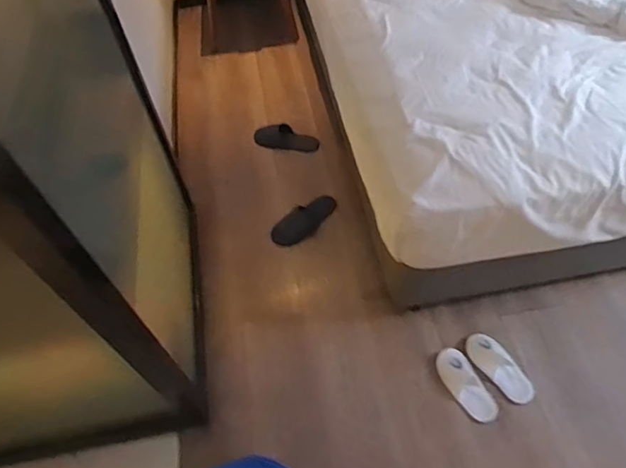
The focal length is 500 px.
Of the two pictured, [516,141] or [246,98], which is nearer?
[516,141]

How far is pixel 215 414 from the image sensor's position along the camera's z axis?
1.404m

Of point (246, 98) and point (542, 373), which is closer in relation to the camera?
point (542, 373)

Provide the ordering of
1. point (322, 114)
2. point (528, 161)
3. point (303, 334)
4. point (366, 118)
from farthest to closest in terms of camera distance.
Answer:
point (322, 114) > point (303, 334) > point (366, 118) > point (528, 161)

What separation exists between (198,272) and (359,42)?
868 mm

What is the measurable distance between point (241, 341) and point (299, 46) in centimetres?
154.8

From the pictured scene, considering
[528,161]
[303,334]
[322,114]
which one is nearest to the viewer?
[528,161]

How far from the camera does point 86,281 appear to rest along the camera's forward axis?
1.073 m

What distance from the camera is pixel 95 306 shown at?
44.15 inches

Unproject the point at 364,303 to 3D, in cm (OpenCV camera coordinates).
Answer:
(16.4, 22.4, 160.5)

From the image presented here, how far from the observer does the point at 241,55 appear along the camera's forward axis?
2.370 m

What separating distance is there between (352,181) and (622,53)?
35.82 inches

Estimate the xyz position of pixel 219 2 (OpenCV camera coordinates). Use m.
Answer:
(-0.421, -1.040, 2.196)

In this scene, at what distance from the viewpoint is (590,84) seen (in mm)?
1257

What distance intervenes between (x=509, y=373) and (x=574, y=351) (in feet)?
0.792

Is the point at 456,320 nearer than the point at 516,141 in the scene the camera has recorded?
No

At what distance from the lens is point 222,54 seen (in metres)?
2.367

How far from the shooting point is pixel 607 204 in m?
1.192

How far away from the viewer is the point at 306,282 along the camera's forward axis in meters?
1.619

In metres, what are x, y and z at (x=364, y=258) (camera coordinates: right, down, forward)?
(0.177, 0.082, 1.709)

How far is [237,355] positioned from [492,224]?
81.2 cm

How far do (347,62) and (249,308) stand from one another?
0.808 metres

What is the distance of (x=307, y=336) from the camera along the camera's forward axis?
5.009ft
